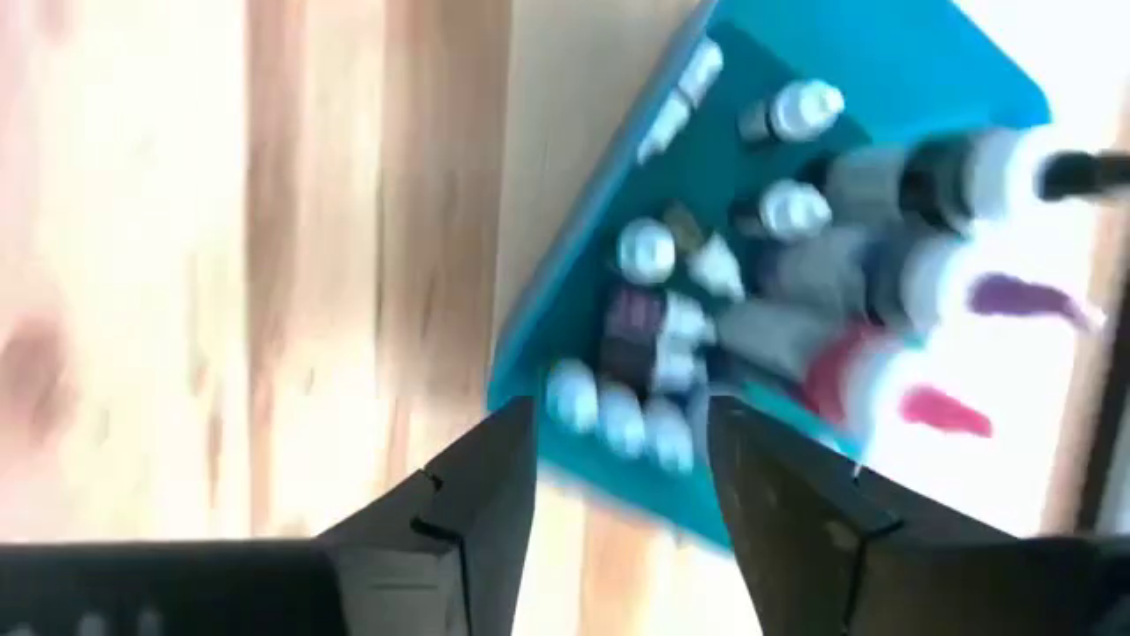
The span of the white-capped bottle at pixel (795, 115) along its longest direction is 3 centimeters.
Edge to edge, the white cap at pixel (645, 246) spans 2 centimeters.
